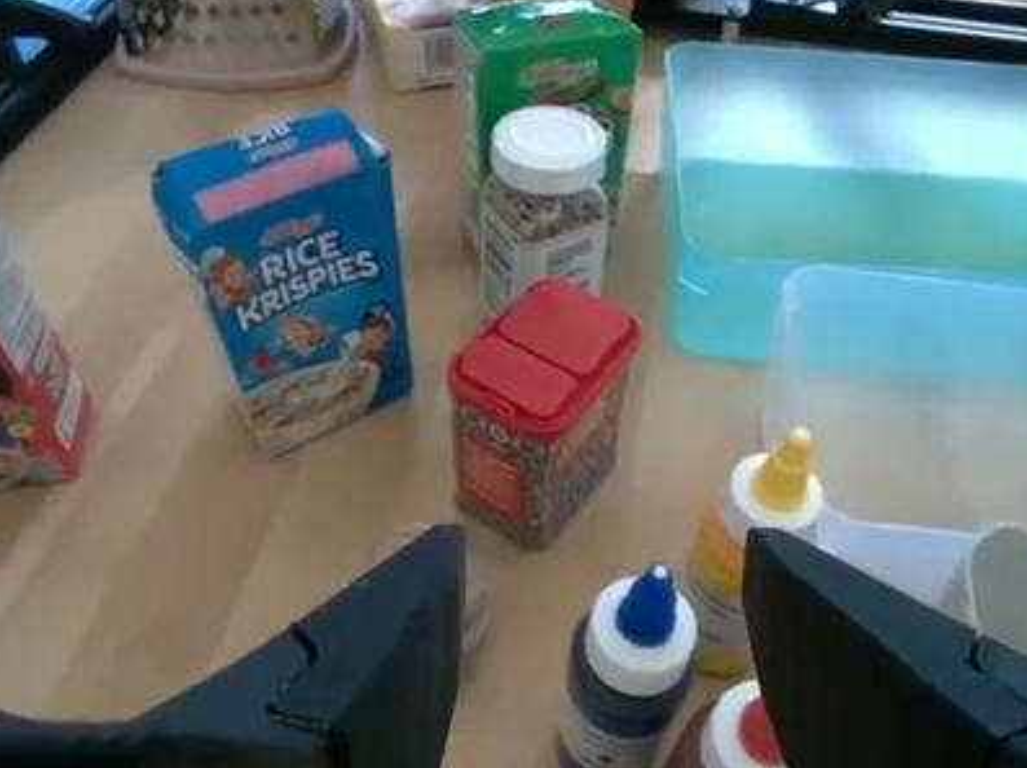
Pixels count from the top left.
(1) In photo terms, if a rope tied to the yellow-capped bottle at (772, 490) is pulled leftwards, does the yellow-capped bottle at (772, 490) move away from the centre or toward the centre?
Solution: toward the centre
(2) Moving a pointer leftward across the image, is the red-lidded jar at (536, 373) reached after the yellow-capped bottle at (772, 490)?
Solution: yes
